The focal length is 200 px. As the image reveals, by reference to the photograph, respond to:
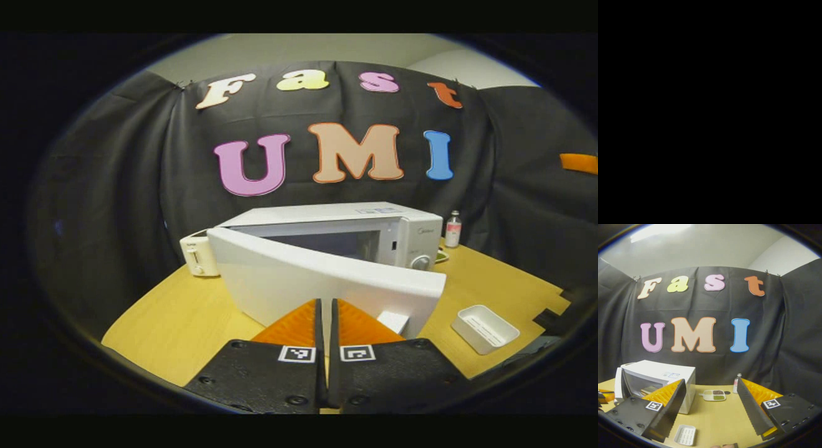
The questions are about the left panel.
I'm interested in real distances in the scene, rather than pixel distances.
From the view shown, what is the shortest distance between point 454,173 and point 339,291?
0.853 m

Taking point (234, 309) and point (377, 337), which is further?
point (234, 309)

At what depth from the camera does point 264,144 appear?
68.8 cm

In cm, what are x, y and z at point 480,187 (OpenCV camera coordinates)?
(79.2, -19.8, 58.9)

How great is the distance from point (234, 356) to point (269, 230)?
278 millimetres

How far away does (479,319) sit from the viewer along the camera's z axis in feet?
0.693

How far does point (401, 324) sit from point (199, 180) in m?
0.866

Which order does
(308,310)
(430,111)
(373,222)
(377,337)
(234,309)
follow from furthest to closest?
(430,111) → (234,309) → (373,222) → (308,310) → (377,337)

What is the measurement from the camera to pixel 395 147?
2.130ft

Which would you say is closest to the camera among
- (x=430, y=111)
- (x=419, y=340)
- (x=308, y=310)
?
(x=419, y=340)

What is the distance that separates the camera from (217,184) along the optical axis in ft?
2.489

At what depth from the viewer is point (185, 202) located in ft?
2.553

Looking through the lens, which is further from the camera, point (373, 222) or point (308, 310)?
point (373, 222)

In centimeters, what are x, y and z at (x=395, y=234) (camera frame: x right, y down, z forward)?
(17.5, 2.2, 33.0)

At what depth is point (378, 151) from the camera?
0.656m

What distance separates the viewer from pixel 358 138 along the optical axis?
0.654 meters

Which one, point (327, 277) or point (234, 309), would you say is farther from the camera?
point (234, 309)

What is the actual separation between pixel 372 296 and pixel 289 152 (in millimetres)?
664

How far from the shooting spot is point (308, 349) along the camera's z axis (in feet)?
0.241

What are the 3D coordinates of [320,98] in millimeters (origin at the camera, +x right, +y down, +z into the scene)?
(63, -550, 625)

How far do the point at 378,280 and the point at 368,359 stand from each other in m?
0.081

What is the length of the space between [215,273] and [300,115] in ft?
2.294

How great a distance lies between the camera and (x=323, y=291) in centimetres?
17.0
